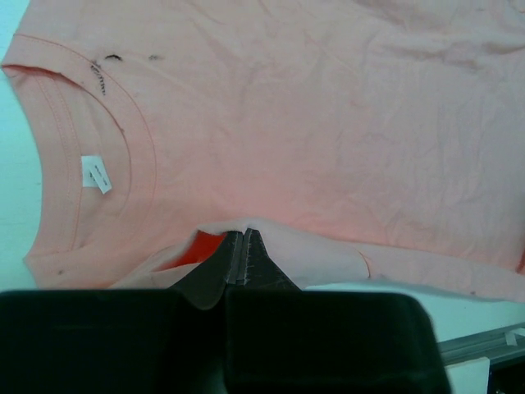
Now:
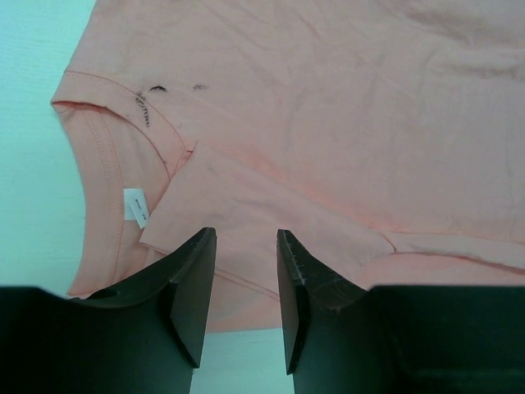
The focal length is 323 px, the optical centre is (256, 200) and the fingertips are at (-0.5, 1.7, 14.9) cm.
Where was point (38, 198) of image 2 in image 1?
out of view
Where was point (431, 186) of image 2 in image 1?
[373, 158]
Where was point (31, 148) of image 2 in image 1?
out of view
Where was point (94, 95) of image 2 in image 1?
[47, 61]
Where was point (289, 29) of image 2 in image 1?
[241, 5]
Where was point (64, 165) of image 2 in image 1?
[17, 131]
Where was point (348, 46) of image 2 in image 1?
[297, 24]
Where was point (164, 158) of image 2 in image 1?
[121, 125]
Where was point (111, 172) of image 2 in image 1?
[68, 139]
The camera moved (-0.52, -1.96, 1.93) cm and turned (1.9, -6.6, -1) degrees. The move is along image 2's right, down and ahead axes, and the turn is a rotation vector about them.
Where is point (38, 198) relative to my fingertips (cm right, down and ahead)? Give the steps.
Match in image 1: out of view, so can't triangulate
Depth ≈ 23.6 cm
Right of the camera ≈ -16.1 cm
Down from the camera ≈ -0.1 cm
From the fingertips = (right, down, depth) - fingertips = (-16.1, -0.1, 23.6) - (-0.5, 1.7, 14.9) = (-15.6, -1.8, 8.7) cm
If I closed now, would that point be between the fingertips? no
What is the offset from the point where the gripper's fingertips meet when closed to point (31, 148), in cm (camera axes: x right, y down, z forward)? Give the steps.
Match in image 1: out of view, so can't triangulate
Depth ≈ 23.3 cm
Right of the camera ≈ -16.4 cm
Down from the camera ≈ -3.8 cm
From the fingertips = (right, down, depth) - fingertips = (-16.4, -3.8, 23.3) - (-0.5, 1.7, 14.9) = (-15.9, -5.5, 8.4) cm
If I closed now, would that point be between the fingertips? no
